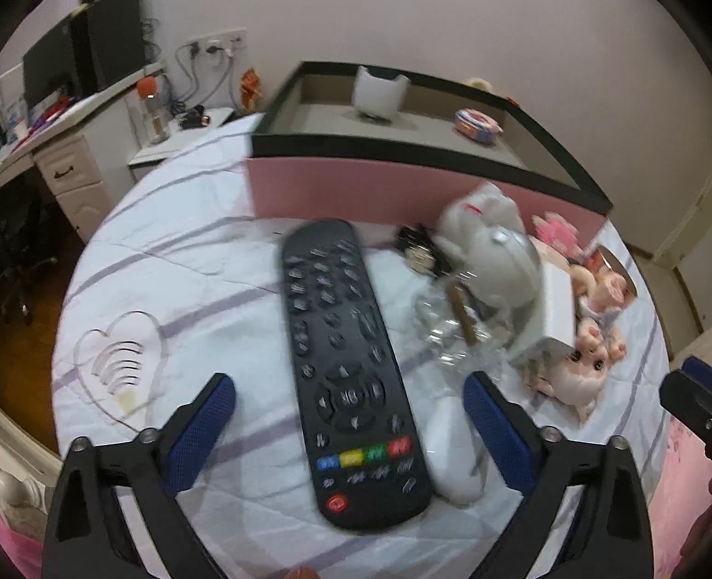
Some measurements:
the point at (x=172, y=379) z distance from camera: 10.7cm
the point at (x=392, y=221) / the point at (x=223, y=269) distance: 10.6cm
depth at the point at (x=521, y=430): 6.8cm
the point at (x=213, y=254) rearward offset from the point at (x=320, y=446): 5.6cm
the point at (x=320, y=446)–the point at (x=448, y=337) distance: 7.7cm
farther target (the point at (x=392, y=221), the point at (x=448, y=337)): the point at (x=392, y=221)
